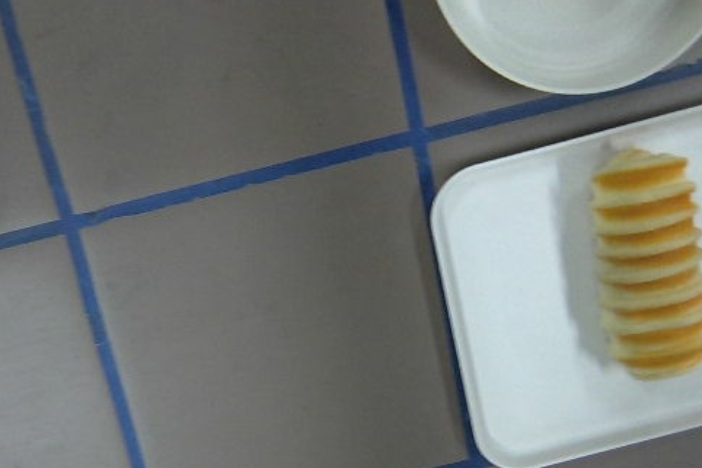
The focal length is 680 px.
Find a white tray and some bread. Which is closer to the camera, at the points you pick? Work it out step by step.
White tray: pixel (548, 394), depth ~ 48.4 cm
Bread: pixel (657, 309), depth ~ 43.3 cm
Compare the depths: 43.3 < 48.4
Closer to the camera: bread
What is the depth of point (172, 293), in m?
0.465
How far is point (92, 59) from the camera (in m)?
0.434
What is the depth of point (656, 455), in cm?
49.6
